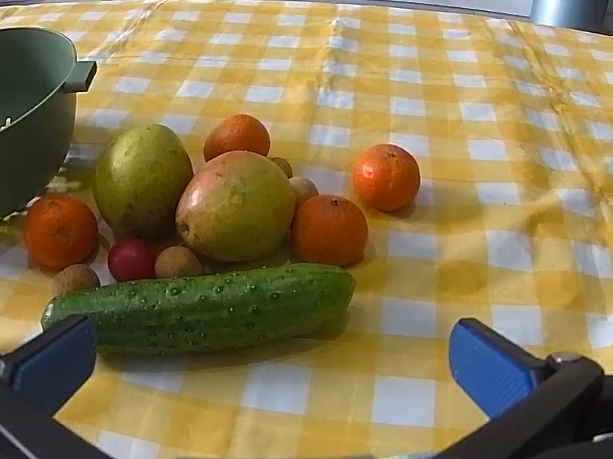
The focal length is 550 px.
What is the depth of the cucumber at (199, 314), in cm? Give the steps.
Actual span ≈ 3.7 cm
Edges: (195, 277), (203, 351)
Span in the image = √((203 − 195)² + (351 − 277)²) = 74 px
Distance = focal length × actual span / span in the image = 550 × 3.7 / 74 = 27.5 cm
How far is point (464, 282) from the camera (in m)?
0.307
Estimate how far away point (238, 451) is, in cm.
23.4
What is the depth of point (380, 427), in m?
0.241
